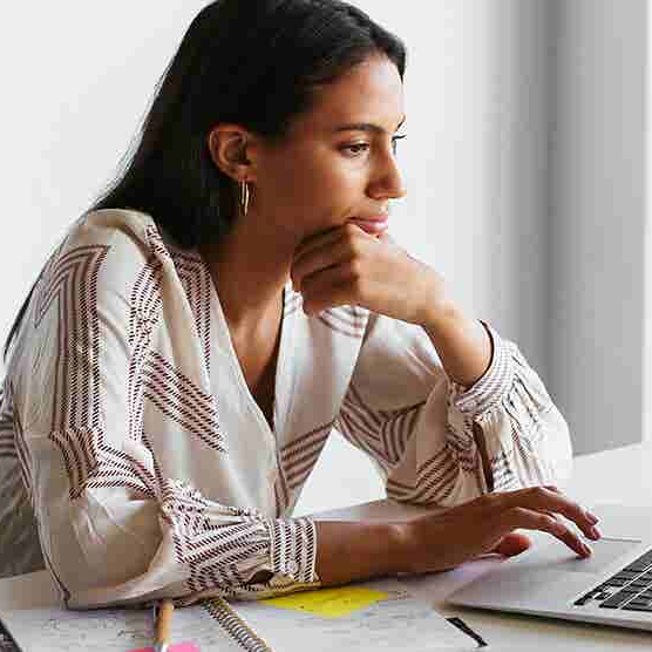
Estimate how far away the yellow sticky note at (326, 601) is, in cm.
222.3
